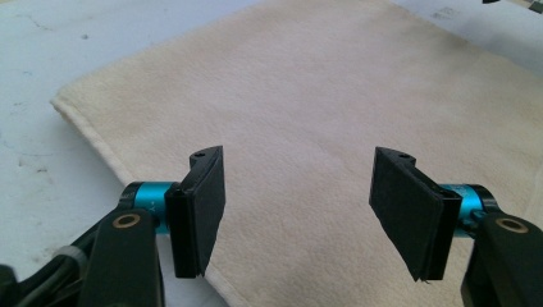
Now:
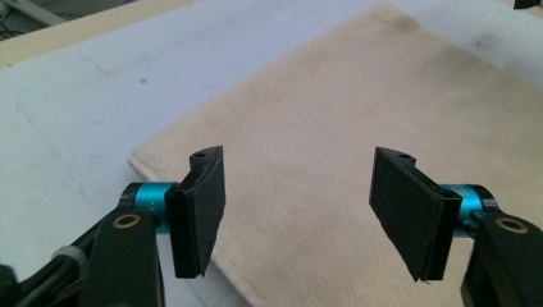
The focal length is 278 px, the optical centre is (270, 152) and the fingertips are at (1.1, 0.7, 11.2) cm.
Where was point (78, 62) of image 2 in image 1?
[15, 17]
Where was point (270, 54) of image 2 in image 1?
[221, 12]
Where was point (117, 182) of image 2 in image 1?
[42, 127]
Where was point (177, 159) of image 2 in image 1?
[105, 98]
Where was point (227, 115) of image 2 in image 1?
[165, 62]
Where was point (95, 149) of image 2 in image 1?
[22, 97]
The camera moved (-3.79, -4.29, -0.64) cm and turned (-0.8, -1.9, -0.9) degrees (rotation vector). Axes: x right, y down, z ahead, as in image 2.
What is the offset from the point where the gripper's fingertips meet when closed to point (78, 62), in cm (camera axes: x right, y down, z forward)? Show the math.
In image 1: (15, 17)
Lens distortion: small
Without the rotation = (15, 17) rotated by (0.8, 1.9, 0.9) degrees = (32, 12)
Disparity in y = 12 - 62 = -50 px
Pixels from centre = 12 - 152 = -140 px
Depth = (focal length × move down - pixels from centre × move ahead) / disparity = (278 × (-4.29) - (-140) × (-0.64)) / (-50) = (-1192.62 - 89.6) / (-50) = -1282.22 / (-50) = 25.6 cm
Right of the camera ≈ -17.8 cm
Down from the camera ≈ -8.5 cm
Offset = (right, down, depth) - fingertips = (-17.8, -8.5, 25.6) - (1.1, 0.7, 11.2) = (-18.9, -9.2, 14.4) cm
Would the fingertips close on that exact spot? no
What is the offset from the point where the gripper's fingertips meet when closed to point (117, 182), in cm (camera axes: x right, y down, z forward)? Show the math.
In image 1: (42, 127)
Lens distortion: small
Without the rotation = (42, 127) rotated by (0.8, 1.9, 0.9) degrees = (57, 120)
Disparity in y = 120 - 182 = -62 px
Pixels from centre = 120 - 152 = -32 px
Depth = (focal length × move down - pixels from centre × move ahead) / disparity = (278 × (-4.29) - (-32) × (-0.64)) / (-62) = (-1192.62 - 20.48) / (-62) = -1213.1 / (-62) = 19.6 cm
Right of the camera = (x - centre x) × depth / focal length = (117 - 270) × 19.6 / 278 = -10.8 cm
Down from the camera = (y - centre y) × depth / focal length = (182 - 152) × 19.6 / 278 = 2.1 cm
Offset = (right, down, depth) - fingertips = (-10.8, 2.1, 19.6) - (1.1, 0.7, 11.2) = (-11.9, 1.4, 8.4) cm
Would the fingertips close on that exact spot? no
